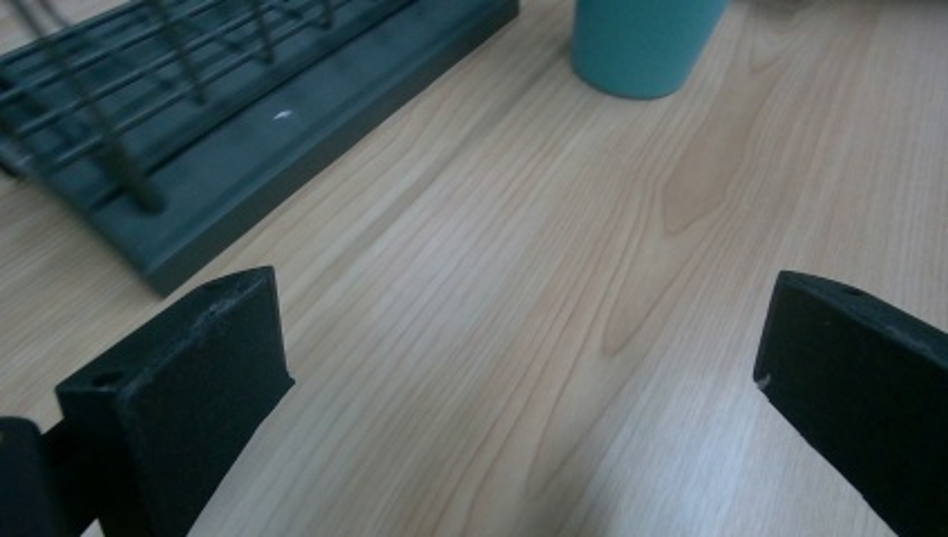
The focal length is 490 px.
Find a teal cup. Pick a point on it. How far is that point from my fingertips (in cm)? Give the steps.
Where the fingertips would meet: at (515, 301), depth ≈ 11.4 cm
Teal cup: at (640, 39), depth ≈ 20.6 cm
Forward = object depth − fingertip depth = 20.6 − 11.4 = 9.2 cm
Right of the fingertips ≈ 6.1 cm
Down from the fingertips ≈ -10.5 cm
Total distance = √(forward² + right² + down²) = √(9.2² + 6.1² + (-10.5)²) = 15.2 cm
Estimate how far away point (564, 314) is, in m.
0.163
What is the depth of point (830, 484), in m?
0.135
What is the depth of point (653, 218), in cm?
18.9
